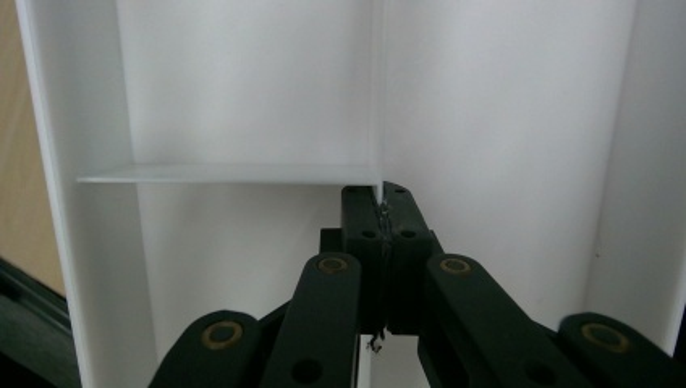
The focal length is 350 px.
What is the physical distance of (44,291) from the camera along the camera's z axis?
13.20 inches

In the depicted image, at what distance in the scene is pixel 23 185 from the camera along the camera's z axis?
329 millimetres

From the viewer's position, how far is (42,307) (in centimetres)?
33.7

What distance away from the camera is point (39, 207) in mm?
329

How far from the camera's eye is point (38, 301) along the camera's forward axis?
1.106 ft
